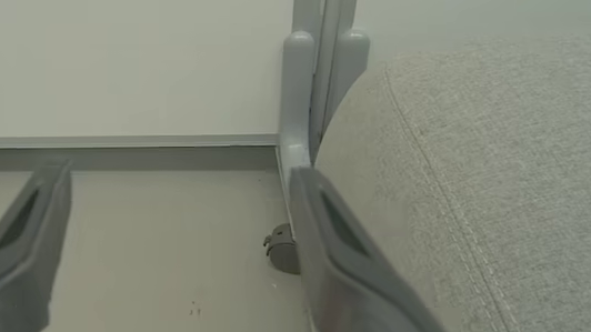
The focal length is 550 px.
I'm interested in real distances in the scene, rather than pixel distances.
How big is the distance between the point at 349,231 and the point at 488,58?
35.8 cm

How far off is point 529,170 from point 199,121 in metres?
0.518

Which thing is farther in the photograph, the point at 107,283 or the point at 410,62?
the point at 107,283

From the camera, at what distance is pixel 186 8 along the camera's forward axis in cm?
66.7

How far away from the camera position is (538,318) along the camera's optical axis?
0.261 metres

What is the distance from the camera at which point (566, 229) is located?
0.949ft

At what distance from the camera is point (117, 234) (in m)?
0.712

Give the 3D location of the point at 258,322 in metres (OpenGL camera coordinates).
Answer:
(-0.044, -0.177, -0.632)

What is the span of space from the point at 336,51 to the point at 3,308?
2.227 feet

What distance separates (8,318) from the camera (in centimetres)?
7.4

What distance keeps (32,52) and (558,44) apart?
1.904ft

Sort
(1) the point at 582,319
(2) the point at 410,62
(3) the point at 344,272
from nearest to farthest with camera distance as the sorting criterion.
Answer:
(3) the point at 344,272, (1) the point at 582,319, (2) the point at 410,62

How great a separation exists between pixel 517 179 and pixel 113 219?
55.6 centimetres

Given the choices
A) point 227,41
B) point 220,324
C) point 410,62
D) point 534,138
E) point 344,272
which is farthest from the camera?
point 227,41

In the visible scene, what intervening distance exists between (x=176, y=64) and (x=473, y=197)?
1.597ft

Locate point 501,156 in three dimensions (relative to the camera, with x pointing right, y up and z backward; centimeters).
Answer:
(10.9, 0.6, -33.5)

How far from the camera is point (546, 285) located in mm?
270

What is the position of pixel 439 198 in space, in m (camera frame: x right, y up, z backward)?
(0.076, -0.017, -0.330)

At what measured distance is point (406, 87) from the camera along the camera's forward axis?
0.419 metres

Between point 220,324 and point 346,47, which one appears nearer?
point 220,324

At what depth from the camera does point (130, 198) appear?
30.37 inches

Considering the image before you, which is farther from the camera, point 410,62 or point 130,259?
point 130,259

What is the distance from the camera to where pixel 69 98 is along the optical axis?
71.6 cm
